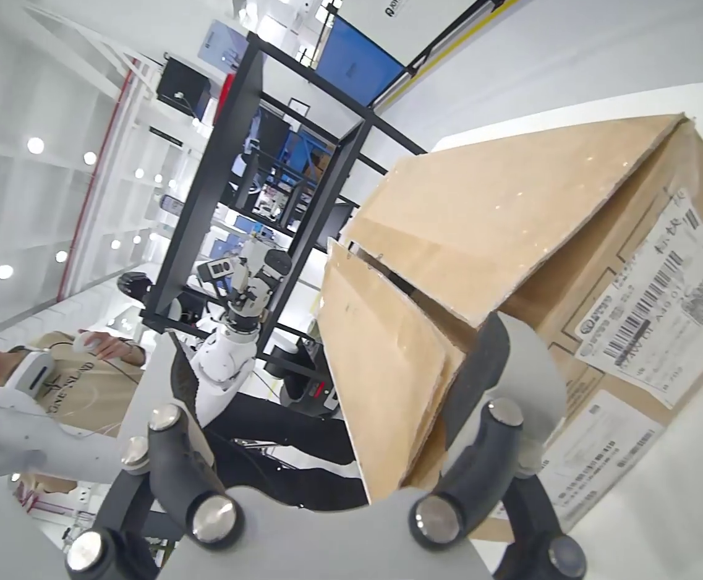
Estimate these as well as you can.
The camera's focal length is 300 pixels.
How much more distant from the viewpoint is the spot at pixel x=574, y=59 than the spot at pixel x=220, y=274?
Answer: With the spot at pixel x=220, y=274 set to zero depth, the spot at pixel x=574, y=59 sits at 74.5 cm.
Need the camera-distance difference: the spot at pixel x=195, y=316 minus the spot at pixel x=224, y=275.
Answer: The depth offset of the spot at pixel x=195, y=316 relative to the spot at pixel x=224, y=275 is 88.0 cm.
The spot at pixel x=238, y=297 is how far from the camera?
Answer: The distance between the lens and the spot at pixel x=238, y=297 is 51.4 cm.
Tell me the distance between the camera and the spot at pixel x=614, y=56.
Answer: The distance between the lens and the spot at pixel x=614, y=56 is 110.1 cm.
Can you estimate how far the spot at pixel x=220, y=274 is from the spot at pixel x=195, y=316?
Answer: A straight line from the spot at pixel x=195, y=316 to the spot at pixel x=220, y=274 would be 103.9 cm long.
How far are the spot at pixel x=614, y=56 and the spot at pixel x=238, y=297 from each other?
Answer: Measured in 3D, the distance from the spot at pixel x=614, y=56 to the spot at pixel x=238, y=297 is 165.1 cm.
If I'm looking through this camera, how far away is the spot at pixel x=595, y=47?
Answer: The estimated depth of the spot at pixel x=595, y=47 from the camera is 120.9 cm.
